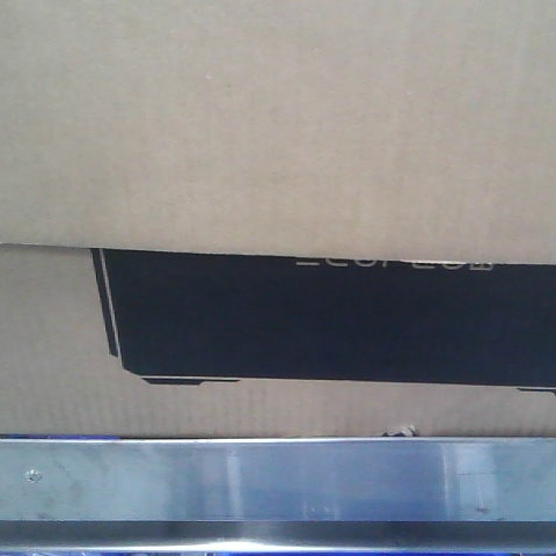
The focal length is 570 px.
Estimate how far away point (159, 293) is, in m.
0.25
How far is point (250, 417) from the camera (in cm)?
28.6
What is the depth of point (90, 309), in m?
0.25
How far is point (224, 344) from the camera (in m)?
0.26
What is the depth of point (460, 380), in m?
0.28
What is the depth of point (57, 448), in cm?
29.3
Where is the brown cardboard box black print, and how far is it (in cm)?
(216, 257), 24.0 cm
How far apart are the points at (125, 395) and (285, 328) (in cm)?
8.9
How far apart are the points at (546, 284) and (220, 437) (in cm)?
17.5
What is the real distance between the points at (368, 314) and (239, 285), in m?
0.06
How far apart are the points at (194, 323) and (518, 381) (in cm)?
15.7
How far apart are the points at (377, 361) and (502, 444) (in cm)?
8.4
